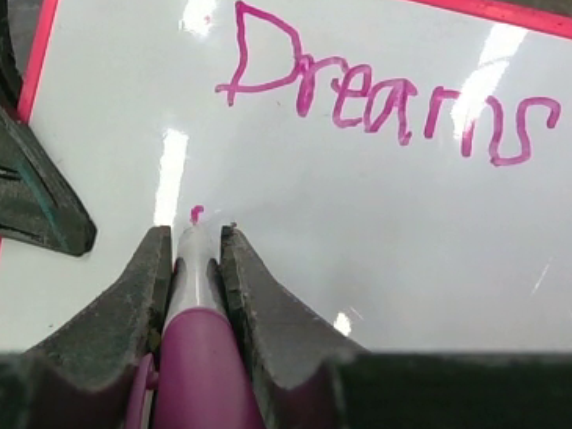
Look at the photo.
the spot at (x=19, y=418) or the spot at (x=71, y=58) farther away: The spot at (x=71, y=58).
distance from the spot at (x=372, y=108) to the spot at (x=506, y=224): 2.1 in.
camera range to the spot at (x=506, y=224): 7.8 in.
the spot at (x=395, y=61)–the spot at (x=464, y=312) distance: 3.2 in.
